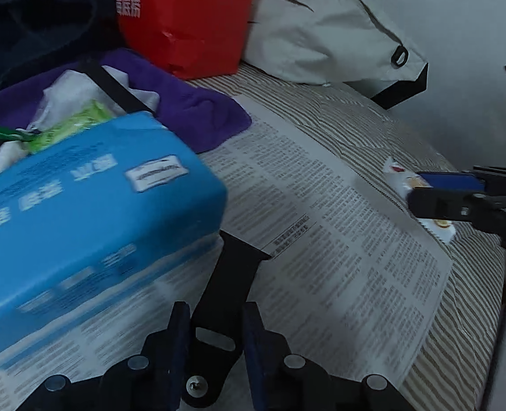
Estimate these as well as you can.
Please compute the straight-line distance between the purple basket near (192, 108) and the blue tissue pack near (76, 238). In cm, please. 14.3cm.
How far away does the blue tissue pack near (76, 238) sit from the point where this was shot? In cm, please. 8.9cm.
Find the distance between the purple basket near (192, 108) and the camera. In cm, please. 19.9cm.
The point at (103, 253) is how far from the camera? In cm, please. 9.2cm.
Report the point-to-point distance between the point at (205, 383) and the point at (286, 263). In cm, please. 8.9cm.
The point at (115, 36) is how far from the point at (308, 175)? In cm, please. 31.9cm.
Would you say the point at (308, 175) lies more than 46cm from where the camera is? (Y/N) N.
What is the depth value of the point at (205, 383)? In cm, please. 9.9cm.
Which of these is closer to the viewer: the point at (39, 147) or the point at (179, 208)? The point at (179, 208).
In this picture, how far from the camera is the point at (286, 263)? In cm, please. 16.8cm.
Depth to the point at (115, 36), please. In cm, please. 29.5cm.
